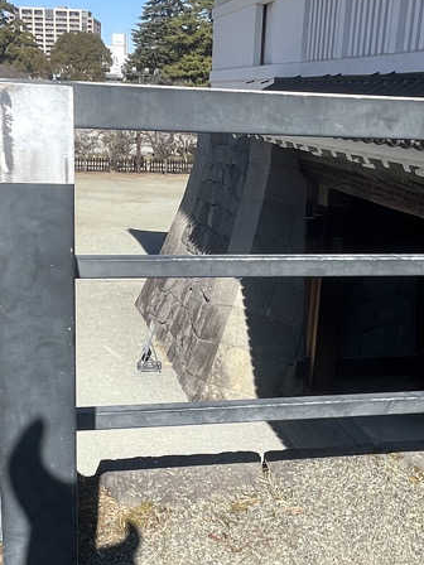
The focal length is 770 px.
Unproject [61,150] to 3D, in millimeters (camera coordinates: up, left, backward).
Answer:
(183, 213, -1106)

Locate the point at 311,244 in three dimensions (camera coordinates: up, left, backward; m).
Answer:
(0.47, -1.26, -9.91)

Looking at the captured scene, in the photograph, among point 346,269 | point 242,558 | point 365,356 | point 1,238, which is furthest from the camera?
point 365,356

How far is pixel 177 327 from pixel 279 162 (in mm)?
3109

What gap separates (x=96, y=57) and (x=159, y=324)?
37814 millimetres

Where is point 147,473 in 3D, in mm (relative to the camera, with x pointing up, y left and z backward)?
(-627, 213, -2470)

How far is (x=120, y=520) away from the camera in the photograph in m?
2.24

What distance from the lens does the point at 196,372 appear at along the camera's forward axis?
1027cm

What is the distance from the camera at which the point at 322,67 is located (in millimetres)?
8123

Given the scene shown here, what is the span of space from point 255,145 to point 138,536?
858 centimetres

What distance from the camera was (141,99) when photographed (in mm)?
1235

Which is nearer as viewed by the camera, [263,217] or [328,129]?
[328,129]

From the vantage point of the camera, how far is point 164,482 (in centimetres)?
243

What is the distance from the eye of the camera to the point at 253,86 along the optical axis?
10526 mm

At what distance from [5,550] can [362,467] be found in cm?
168

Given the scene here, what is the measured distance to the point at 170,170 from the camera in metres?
31.0

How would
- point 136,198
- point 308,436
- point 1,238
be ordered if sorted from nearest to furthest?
point 1,238
point 308,436
point 136,198

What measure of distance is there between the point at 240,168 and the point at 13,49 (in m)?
40.2

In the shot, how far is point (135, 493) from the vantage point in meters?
2.36

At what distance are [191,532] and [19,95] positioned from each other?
152cm

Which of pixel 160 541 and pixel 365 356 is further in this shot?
pixel 365 356

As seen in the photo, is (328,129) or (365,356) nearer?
(328,129)

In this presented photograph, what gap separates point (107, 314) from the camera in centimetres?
1362
